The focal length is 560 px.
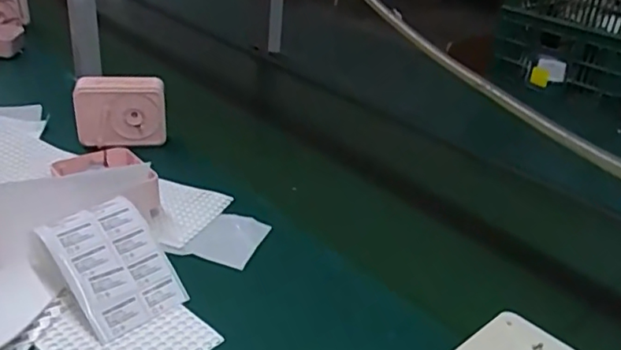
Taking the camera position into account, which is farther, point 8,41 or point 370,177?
point 8,41

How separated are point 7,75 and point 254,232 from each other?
0.70 m

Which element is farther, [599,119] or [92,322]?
[599,119]

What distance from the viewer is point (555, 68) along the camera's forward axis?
1.59 meters

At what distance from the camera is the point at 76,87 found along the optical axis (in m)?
0.78

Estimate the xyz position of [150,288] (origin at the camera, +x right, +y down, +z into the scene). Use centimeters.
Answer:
(-15.6, 11.0, 54.2)

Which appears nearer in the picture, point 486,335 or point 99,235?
point 486,335

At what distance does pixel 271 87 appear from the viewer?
1.24 m

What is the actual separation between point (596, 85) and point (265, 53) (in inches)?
36.89

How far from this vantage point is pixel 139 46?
1249 mm

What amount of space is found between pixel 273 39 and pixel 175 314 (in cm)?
90.5

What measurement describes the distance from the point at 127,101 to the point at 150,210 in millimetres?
215

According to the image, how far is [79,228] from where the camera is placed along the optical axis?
541 mm

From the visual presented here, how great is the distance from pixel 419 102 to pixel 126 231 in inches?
21.16

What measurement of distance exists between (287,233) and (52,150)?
369 mm

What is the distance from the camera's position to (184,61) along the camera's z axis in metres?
1.30

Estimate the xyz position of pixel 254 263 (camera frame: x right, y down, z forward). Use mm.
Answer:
(-62, 98, 617)

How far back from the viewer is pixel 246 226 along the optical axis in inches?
25.98

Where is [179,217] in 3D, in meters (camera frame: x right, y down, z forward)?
(-0.162, 0.052, 0.686)

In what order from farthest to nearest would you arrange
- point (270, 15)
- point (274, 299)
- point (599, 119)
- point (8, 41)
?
point (599, 119), point (270, 15), point (8, 41), point (274, 299)

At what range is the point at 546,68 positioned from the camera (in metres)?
1.60

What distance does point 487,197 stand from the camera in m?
0.89

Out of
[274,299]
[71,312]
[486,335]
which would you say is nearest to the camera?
[486,335]
